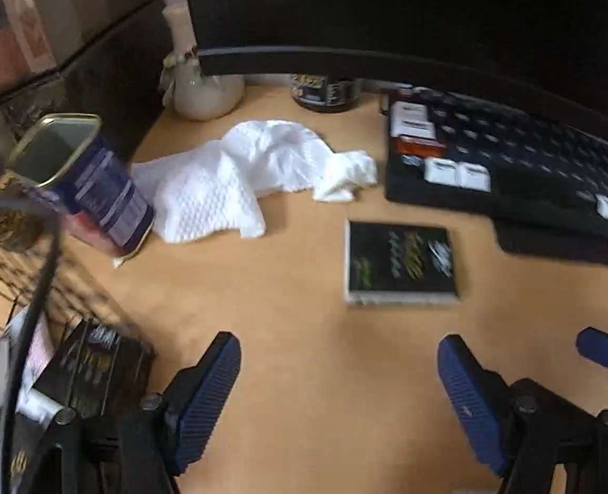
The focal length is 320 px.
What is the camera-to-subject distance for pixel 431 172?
200mm

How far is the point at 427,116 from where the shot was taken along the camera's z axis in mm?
222

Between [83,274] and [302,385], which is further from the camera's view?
[83,274]

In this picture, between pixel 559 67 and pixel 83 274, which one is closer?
pixel 559 67

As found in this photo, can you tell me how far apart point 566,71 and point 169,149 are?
0.957 feet

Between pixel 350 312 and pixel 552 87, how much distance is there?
0.541 ft

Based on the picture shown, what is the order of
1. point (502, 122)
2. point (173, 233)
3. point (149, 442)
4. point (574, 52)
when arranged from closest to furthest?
point (149, 442)
point (574, 52)
point (173, 233)
point (502, 122)

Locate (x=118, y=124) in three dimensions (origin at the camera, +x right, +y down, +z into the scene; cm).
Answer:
(-16.2, -10.4, 22.9)

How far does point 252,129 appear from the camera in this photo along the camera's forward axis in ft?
0.75

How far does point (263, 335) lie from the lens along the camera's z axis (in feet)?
0.57

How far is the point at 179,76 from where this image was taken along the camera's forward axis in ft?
0.78

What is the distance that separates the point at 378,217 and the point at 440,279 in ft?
0.21

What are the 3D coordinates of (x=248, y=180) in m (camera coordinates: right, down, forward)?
(-0.037, -0.044, 0.208)

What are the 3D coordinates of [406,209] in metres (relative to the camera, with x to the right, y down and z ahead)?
(0.070, -0.026, 0.213)

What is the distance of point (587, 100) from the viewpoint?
0.342ft

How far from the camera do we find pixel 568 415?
56 mm

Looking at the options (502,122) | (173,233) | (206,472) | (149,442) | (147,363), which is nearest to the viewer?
(149,442)

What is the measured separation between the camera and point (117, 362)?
0.14 metres

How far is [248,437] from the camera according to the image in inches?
5.67

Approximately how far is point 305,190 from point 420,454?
7.18 inches

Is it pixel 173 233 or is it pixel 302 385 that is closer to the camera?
pixel 302 385

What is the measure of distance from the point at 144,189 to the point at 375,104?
0.22m

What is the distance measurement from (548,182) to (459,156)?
0.259ft
